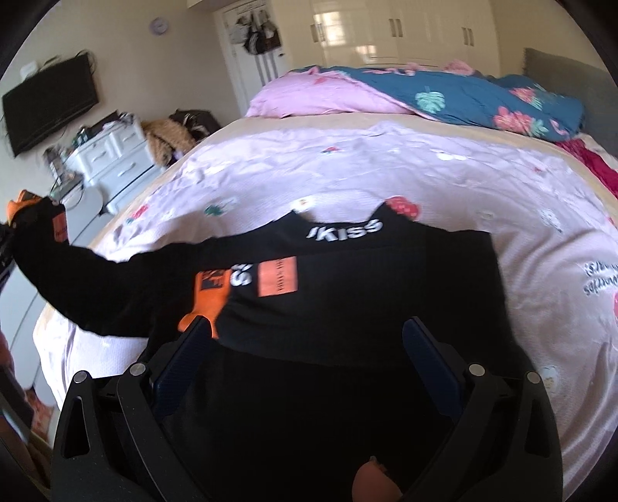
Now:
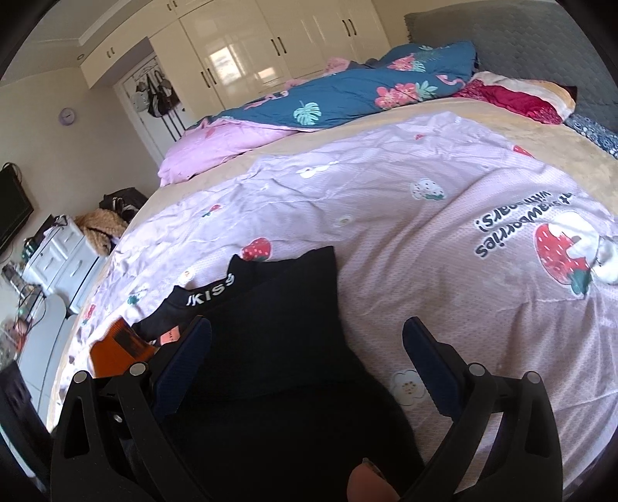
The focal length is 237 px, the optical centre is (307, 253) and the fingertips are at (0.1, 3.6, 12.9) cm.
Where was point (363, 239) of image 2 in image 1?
[512, 239]
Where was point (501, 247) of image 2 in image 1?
[596, 294]
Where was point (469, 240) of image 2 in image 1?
[580, 277]
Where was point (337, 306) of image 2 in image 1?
[502, 292]
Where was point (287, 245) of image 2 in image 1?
[437, 215]
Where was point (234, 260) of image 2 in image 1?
[382, 208]
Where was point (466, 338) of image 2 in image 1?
[579, 352]
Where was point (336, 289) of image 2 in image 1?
[498, 276]
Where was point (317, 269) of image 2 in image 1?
[474, 250]
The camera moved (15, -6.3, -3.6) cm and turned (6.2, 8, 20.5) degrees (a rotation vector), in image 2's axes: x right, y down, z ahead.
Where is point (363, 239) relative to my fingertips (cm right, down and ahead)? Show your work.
In image 1: (512, 239)
Lens distortion: too large to triangulate
Depth ≈ 31.3 cm
Right of the camera ≈ 7.6 cm
Down from the camera ≈ -1.9 cm
From the fingertips = (right, down, depth) − fingertips = (7.6, -1.9, 31.3) − (0.1, 3.6, 12.9) = (7.5, -5.5, 18.4) cm
Between the fingers? no
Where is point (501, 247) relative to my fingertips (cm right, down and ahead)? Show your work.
In image 1: (596, 294)
Lens distortion: too large to triangulate
Depth ≈ 21.7 cm
Right of the camera ≈ 23.7 cm
Down from the camera ≈ -0.8 cm
From the fingertips = (right, down, depth) − fingertips = (23.7, -0.8, 21.7) − (0.1, 3.6, 12.9) = (23.6, -4.4, 8.8) cm
Between the fingers? no
